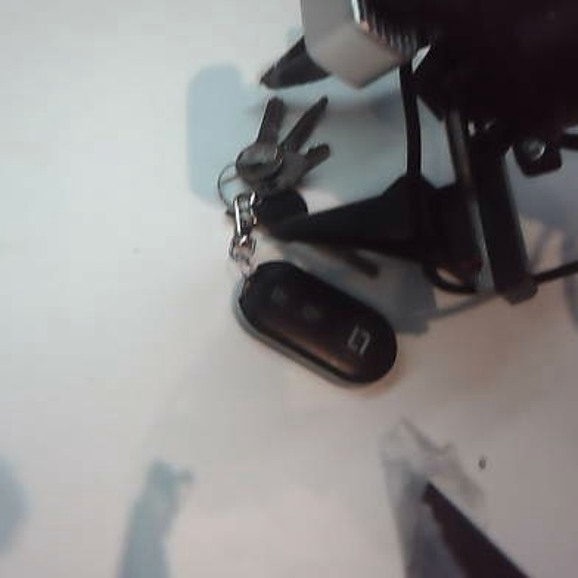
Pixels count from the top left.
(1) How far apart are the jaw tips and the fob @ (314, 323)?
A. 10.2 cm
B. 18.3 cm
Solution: B.
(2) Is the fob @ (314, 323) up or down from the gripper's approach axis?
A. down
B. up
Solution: A.
